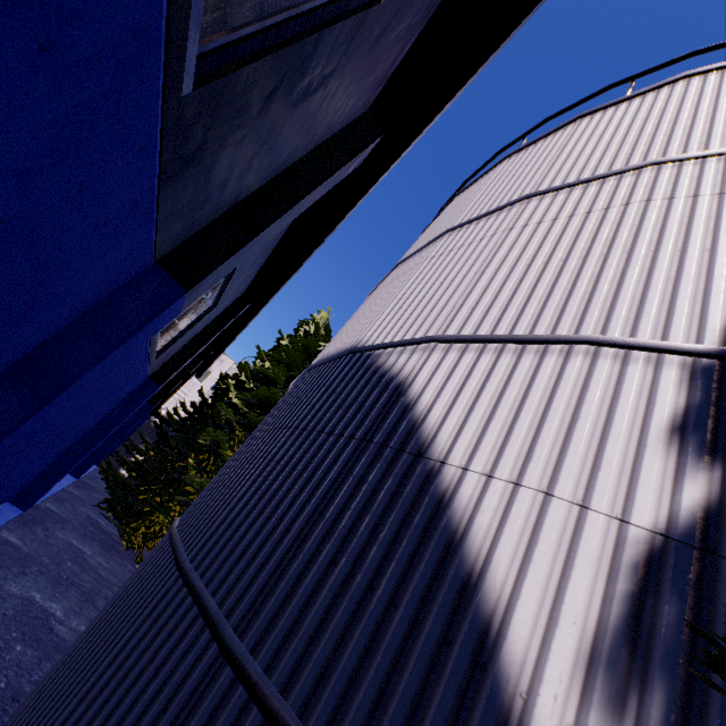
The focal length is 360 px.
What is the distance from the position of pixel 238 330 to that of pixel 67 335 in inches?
607

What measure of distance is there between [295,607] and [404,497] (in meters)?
1.03

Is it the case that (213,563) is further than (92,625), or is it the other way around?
(92,625)

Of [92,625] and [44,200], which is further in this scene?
[92,625]

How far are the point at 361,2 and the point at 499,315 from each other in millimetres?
3306

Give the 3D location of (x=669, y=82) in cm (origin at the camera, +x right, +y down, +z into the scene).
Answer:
(491, -449, 580)

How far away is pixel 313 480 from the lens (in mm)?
3324

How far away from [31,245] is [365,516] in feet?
9.82

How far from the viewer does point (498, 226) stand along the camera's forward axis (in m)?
5.21

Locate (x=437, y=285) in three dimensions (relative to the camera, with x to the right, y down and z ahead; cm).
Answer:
(102, -107, 498)

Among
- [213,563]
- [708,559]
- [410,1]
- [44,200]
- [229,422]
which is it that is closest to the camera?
[708,559]

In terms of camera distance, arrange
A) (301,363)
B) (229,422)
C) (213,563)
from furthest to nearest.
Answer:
1. (301,363)
2. (229,422)
3. (213,563)

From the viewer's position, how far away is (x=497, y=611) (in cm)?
187

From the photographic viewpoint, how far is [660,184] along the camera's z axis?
13.0 ft

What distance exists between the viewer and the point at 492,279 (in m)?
4.20

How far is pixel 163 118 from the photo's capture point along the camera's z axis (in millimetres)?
2490

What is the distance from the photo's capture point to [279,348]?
1866cm

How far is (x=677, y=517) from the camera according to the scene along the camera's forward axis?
73.6 inches

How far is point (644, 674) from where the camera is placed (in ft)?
5.05

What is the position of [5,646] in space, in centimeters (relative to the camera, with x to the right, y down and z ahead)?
(-563, 446, 571)

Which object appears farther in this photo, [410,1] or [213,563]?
[410,1]

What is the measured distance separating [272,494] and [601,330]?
3.26 meters

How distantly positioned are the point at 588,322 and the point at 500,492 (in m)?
1.67
